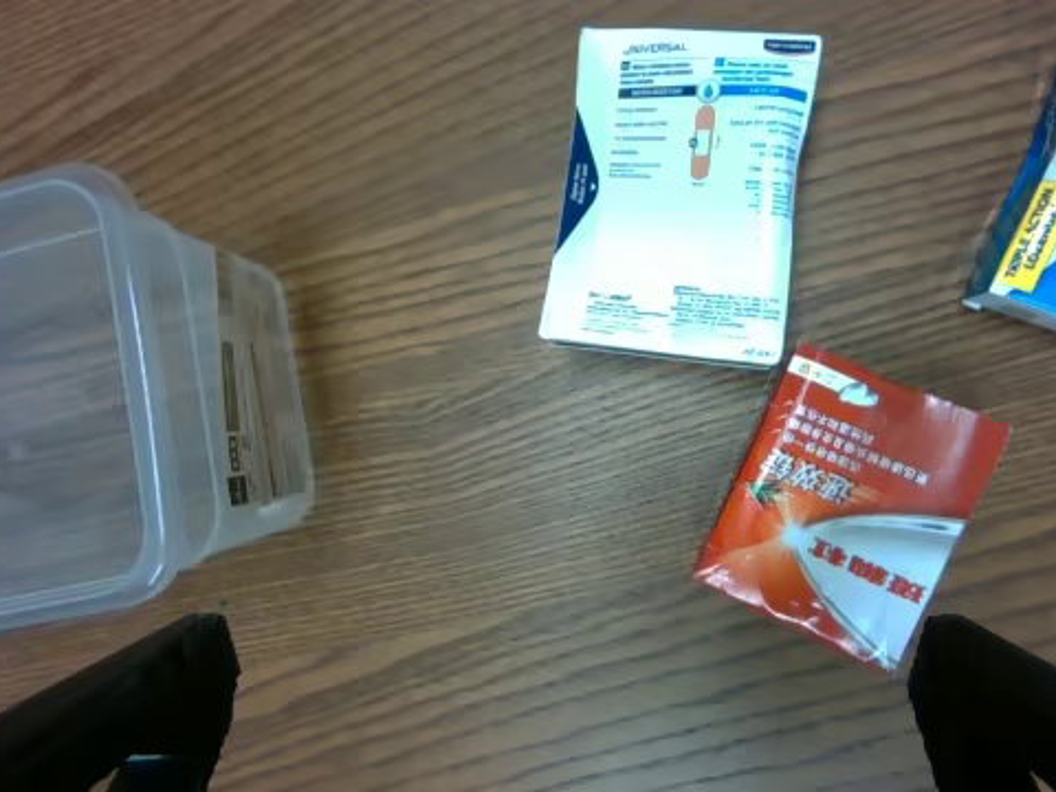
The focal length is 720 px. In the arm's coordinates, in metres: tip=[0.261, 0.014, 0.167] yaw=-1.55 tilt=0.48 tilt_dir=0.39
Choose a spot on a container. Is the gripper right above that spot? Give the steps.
Container: at (75, 419)
Spot straight below the gripper: (653, 493)
Error right in the image: about -0.268 m
Error up in the image: about 0.025 m
Image right, in the arm's axes = (cos(yaw), sin(yaw)) = (cos(-1.55), sin(-1.55)) = (0.021, -1.000)
Image up, in the arm's axes = (-sin(yaw), cos(yaw)) = (1.000, 0.021)
Move = error right * image right + error up * image up = -0.268 * (0.021, -1.000) + 0.025 * (1.000, 0.021) = (0.019, 0.269) m
New position = tip + move = (0.261, 0.014) + (0.019, 0.269) = (0.280, 0.283) m
Distance to move = sqrt(0.019^2 + 0.269^2) = 0.270 m
Lined up (within 0.02 m)? 0.270 >= 0.02, so no
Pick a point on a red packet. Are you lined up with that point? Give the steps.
Red packet: at (856, 507)
Spot straight below the gripper: (653, 493)
Error right in the image: about 0.067 m
Error up in the image: about 0.001 m
Image right, in the arm's axes = (cos(yaw), sin(yaw)) = (cos(-1.55), sin(-1.55)) = (0.021, -1.000)
Image up, in the arm's axes = (-sin(yaw), cos(yaw)) = (1.000, 0.021)
Move = error right * image right + error up * image up = 0.067 * (0.021, -1.000) + 0.001 * (1.000, 0.021) = (0.002, -0.067) m
New position = tip + move = (0.261, 0.014) + (0.002, -0.067) = (0.263, -0.053) m
Distance to move = sqrt(0.002^2 + (-0.067)^2) = 0.067 m
Lined up (within 0.02 m)? 0.067 >= 0.02, so no
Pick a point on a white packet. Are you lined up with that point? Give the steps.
White packet: at (691, 194)
Spot straight below the gripper: (653, 493)
Error right in the image: about 0.014 m
Error up in the image: about 0.103 m
Image right, in the arm's axes = (cos(yaw), sin(yaw)) = (cos(-1.55), sin(-1.55)) = (0.021, -1.000)
Image up, in the arm's axes = (-sin(yaw), cos(yaw)) = (1.000, 0.021)
Move = error right * image right + error up * image up = 0.014 * (0.021, -1.000) + 0.103 * (1.000, 0.021) = (0.103, -0.012) m
New position = tip + move = (0.261, 0.014) + (0.103, -0.012) = (0.364, 0.002) m
Distance to move = sqrt(0.103^2 + (-0.012)^2) = 0.104 m
Lined up (within 0.02 m)? 0.104 >= 0.02, so no
